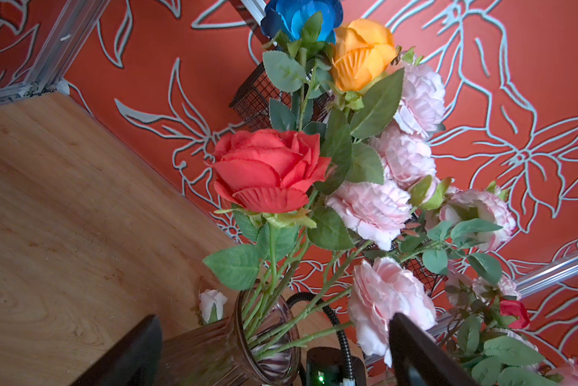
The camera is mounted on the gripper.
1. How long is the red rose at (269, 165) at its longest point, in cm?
7.3
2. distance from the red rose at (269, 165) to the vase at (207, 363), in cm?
22.7
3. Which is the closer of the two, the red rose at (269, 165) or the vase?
red rose
